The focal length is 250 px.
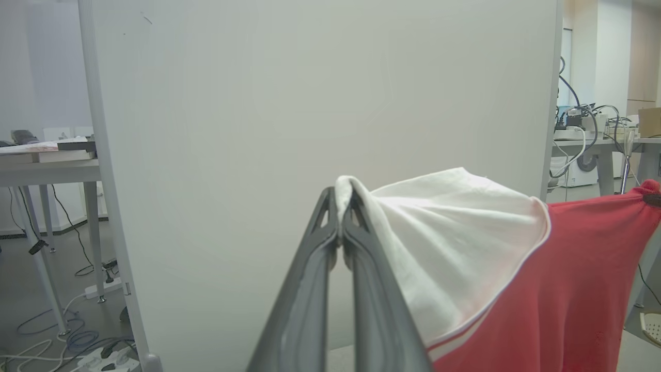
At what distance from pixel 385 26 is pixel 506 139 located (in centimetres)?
47.4

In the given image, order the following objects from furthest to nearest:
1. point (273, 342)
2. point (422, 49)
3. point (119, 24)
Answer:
point (422, 49)
point (119, 24)
point (273, 342)

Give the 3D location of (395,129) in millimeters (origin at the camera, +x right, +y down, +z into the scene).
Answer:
(173, -125, 657)

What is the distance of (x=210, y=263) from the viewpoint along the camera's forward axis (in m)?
0.632

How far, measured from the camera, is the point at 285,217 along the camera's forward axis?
2.111 ft

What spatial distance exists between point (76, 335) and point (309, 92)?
4.764 feet

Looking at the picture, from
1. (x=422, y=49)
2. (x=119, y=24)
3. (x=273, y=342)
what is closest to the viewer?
(x=273, y=342)

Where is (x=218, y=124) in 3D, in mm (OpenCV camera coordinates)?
(-255, -123, 577)

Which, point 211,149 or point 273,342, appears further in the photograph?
point 211,149

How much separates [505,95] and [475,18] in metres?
0.224

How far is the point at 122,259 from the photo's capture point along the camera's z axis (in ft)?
1.947

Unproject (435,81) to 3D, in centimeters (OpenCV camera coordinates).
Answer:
(27.8, -25.2, 65.6)

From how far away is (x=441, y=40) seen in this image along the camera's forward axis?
25.24 inches

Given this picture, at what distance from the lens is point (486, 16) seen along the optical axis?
652mm

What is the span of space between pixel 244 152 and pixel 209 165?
8.5 centimetres

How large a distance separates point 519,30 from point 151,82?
948 millimetres

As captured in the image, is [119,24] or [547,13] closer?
[119,24]

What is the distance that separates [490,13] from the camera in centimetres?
65.3

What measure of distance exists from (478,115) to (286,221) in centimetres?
60.0

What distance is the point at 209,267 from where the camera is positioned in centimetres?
63.3

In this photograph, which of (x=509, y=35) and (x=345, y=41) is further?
(x=509, y=35)

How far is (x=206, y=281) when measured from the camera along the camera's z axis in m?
0.638

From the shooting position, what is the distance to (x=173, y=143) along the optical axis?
1.863 ft
